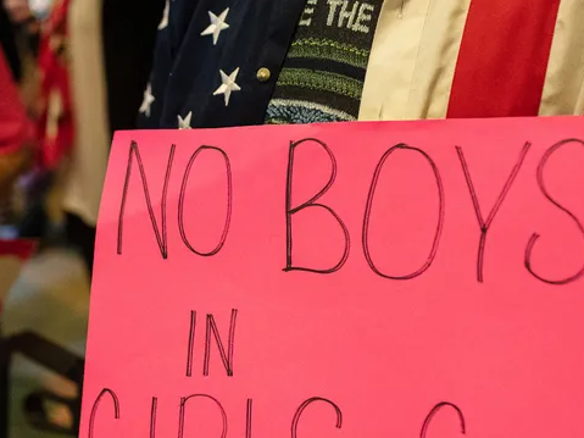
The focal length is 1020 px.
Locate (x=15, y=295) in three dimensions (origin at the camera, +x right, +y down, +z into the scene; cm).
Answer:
(-89, 25, 322)

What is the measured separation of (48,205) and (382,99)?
8.26ft

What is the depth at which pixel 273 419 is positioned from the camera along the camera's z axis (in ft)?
2.35

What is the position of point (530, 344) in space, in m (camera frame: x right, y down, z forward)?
(0.15, 0.08, 0.66)

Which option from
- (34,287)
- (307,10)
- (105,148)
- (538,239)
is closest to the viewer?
(538,239)

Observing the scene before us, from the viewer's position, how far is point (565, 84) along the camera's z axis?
74cm

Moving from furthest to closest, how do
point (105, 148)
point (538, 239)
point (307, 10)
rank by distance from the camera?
point (105, 148)
point (307, 10)
point (538, 239)

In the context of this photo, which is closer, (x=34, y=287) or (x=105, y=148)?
(x=105, y=148)

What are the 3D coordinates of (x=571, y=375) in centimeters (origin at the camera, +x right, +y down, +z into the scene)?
(17, 10, 65)

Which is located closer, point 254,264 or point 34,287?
point 254,264

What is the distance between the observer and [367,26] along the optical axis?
2.66 feet

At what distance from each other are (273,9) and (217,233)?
8.7 inches

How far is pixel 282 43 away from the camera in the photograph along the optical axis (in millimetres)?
848

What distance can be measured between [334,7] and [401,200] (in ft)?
0.71

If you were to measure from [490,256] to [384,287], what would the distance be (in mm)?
72

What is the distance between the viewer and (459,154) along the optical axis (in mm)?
682

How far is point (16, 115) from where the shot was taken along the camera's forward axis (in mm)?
1389

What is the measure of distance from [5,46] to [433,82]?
2.54 meters

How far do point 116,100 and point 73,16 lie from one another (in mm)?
201

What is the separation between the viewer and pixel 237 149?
743 mm

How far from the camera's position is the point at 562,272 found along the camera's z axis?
65cm

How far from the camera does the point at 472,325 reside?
0.67 meters

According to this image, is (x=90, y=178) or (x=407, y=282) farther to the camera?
(x=90, y=178)
